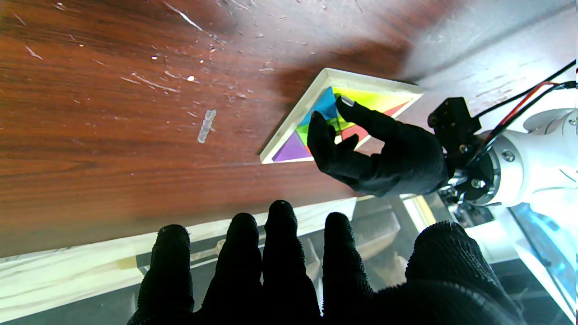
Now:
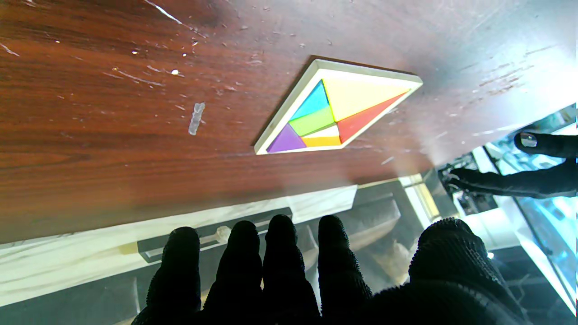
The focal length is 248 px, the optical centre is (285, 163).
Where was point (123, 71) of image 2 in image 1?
[140, 77]
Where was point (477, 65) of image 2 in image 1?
[474, 76]
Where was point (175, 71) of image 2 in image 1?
[191, 77]
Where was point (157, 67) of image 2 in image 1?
[174, 72]
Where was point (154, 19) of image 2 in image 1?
[176, 25]
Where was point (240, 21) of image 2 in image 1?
[257, 29]
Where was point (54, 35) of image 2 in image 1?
[79, 38]
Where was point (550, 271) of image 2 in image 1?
[550, 283]
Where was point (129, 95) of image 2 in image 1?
[143, 100]
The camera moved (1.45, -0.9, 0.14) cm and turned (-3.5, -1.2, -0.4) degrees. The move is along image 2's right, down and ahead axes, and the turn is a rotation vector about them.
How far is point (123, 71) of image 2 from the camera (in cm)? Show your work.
Same point in image 1: (140, 77)
Lens distortion: small
With the camera's turn undone = (140, 77) rotated by (3.5, 1.2, 0.4) degrees = (144, 60)
Disparity in x = 144 - 123 = 21 px
Pixels from centre = 144 - 285 = -141 px
Depth = (focal length * move right - pixels from centre * move ahead) / disparity = (248 * 1.45 - (-141) * 0.14) / 21 = (359.6 - (-19.74)) / 21 = 379.34 / 21 = 18.1 cm
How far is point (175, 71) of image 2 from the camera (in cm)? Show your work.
Same point in image 1: (191, 77)
Lens distortion: small
With the camera's turn undone = (191, 77) rotated by (3.5, 1.2, 0.4) degrees = (195, 60)
Disparity in x = 195 - 175 = 20 px
Pixels from centre = 195 - 285 = -90 px
Depth = (focal length * move right - pixels from centre * move ahead) / disparity = (248 * 1.45 - (-90) * 0.14) / 20 = (359.6 - (-12.6)) / 20 = 372.2 / 20 = 18.6 cm
